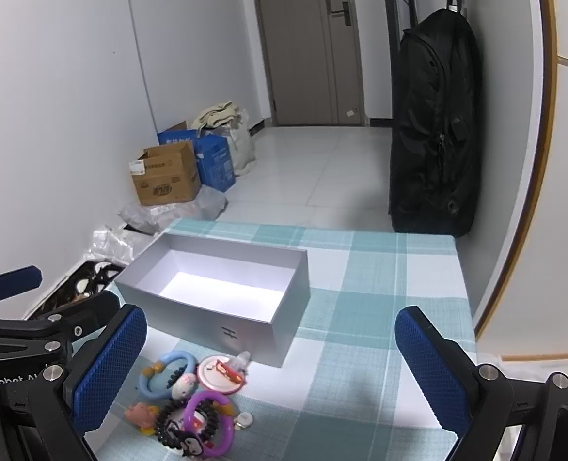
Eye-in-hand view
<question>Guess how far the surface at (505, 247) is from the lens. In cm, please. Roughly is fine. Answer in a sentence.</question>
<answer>It's 34 cm away.</answer>
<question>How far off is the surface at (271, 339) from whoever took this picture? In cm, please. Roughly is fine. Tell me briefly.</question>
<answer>Around 23 cm.</answer>
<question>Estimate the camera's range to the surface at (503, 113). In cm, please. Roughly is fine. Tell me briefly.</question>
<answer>Close to 32 cm.</answer>
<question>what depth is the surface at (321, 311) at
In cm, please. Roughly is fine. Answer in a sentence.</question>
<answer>I'd say 30 cm.</answer>
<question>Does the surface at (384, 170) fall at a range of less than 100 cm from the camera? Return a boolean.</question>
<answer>false</answer>
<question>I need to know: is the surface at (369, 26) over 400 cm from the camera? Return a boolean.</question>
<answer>false</answer>
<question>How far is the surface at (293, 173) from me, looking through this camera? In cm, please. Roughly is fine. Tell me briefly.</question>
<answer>Approximately 171 cm.</answer>
